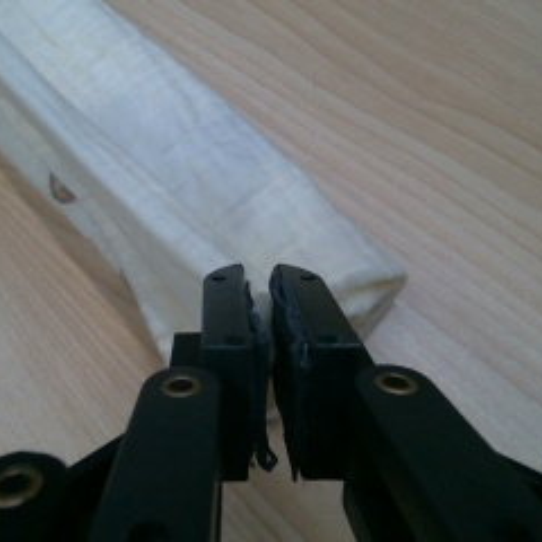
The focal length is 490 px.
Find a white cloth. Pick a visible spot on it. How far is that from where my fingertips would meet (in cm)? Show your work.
Where the fingertips would meet: pixel (257, 299), depth ≈ 11.2 cm
White cloth: pixel (84, 102), depth ≈ 17.3 cm
Forward = object depth - fingertip depth = 17.3 - 11.2 = 6.1 cm
Right of the fingertips ≈ -5.6 cm
Down from the fingertips ≈ -6.6 cm
Total distance = √(forward² + right² + down²) = √(6.1² + (-5.6)² + (-6.6)²) = 10.6 cm
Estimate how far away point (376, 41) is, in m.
0.193
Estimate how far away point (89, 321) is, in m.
0.143
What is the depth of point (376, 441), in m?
0.061
